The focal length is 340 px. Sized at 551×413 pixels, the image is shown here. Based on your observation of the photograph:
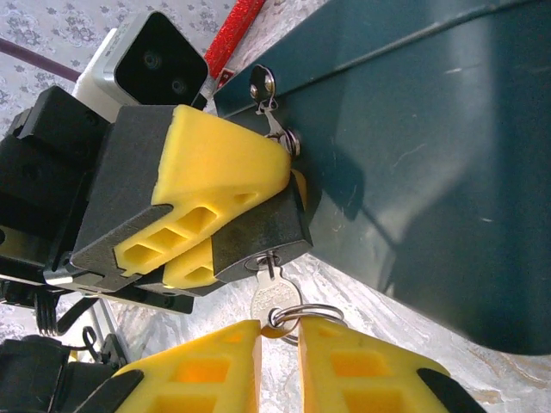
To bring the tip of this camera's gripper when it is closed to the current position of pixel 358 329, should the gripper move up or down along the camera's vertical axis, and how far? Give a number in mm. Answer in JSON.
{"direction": "down", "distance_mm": 48}

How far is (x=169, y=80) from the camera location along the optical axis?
0.148 m

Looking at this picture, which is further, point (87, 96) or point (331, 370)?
point (87, 96)

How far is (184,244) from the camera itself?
99 millimetres

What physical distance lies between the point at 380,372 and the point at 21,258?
0.105m

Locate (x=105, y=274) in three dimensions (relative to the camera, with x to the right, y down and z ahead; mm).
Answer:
(-52, 21, 102)

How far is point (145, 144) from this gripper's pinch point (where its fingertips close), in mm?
65

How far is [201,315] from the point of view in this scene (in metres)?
0.367

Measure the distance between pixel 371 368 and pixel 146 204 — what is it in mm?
64

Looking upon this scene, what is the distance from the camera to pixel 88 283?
10.4 cm

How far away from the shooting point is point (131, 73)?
134 millimetres

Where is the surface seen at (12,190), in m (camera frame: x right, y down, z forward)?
(-0.077, -0.005, 0.097)

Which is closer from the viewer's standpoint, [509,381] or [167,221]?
[167,221]

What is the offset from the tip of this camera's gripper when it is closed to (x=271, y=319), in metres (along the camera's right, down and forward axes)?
(-0.002, -0.007, -0.008)

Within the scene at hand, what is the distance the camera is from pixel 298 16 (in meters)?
0.478

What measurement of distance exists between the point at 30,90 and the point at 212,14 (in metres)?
0.391

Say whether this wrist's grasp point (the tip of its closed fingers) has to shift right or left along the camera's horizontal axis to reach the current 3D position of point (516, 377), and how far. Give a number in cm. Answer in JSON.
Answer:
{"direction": "right", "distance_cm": 11.1}

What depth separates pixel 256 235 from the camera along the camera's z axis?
0.307 feet

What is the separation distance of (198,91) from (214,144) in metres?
0.085

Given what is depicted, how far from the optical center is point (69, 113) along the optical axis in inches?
4.48

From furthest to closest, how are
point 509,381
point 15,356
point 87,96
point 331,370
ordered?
point 15,356
point 509,381
point 87,96
point 331,370

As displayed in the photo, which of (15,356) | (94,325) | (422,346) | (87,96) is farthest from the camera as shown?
(94,325)

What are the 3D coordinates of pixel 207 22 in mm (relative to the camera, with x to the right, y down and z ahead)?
(-153, -399, 726)

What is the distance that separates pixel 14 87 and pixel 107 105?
0.586 metres

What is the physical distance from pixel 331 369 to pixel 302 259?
224 mm

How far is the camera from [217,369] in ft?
0.237
